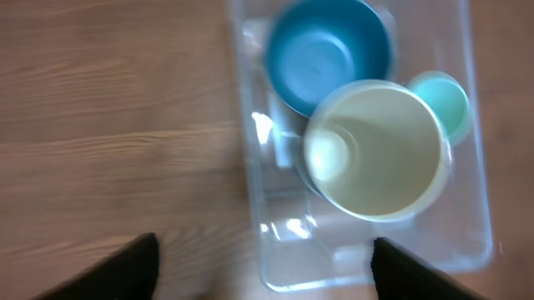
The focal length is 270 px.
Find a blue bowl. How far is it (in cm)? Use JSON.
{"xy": [329, 44], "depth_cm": 40.8}
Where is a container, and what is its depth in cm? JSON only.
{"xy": [314, 240], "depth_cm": 43.7}
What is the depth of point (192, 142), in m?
0.436
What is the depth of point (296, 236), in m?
0.440
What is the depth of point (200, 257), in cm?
43.6
